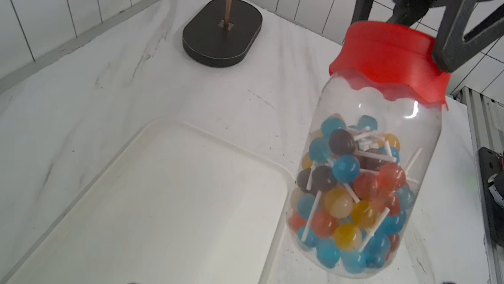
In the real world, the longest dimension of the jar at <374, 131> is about 12.8 centimetres.
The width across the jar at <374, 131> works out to 6.7 centimetres.
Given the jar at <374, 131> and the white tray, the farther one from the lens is the white tray.
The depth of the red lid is 15.6 centimetres.
